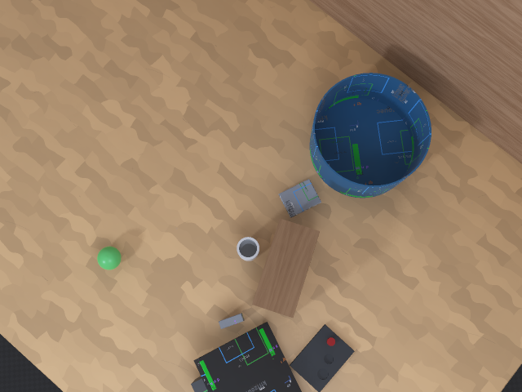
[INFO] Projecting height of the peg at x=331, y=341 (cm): 0.9
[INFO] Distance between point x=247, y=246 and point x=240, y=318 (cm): 12.8
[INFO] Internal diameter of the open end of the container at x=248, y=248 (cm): 2.9
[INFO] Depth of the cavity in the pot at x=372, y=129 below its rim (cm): 11.0
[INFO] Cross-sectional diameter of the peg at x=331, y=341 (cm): 1.4
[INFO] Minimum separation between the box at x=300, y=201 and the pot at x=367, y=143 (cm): 1.9
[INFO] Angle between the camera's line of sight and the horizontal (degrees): 80
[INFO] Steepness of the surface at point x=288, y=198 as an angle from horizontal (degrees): 0
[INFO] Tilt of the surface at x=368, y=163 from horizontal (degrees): 0
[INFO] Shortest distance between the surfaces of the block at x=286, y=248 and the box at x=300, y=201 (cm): 2.1
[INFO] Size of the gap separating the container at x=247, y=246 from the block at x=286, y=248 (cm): 1.6
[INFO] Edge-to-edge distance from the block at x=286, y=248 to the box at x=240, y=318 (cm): 2.3
